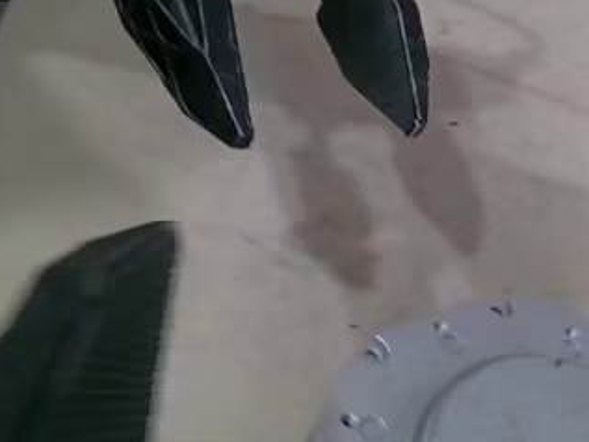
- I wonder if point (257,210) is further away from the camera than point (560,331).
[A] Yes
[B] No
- [A]
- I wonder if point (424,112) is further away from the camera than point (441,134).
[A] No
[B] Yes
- [A]
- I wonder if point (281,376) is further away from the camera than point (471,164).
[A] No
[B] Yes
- [A]
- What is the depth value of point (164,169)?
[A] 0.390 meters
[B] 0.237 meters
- [B]
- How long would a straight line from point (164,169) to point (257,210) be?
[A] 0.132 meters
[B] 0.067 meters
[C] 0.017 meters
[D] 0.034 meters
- [D]
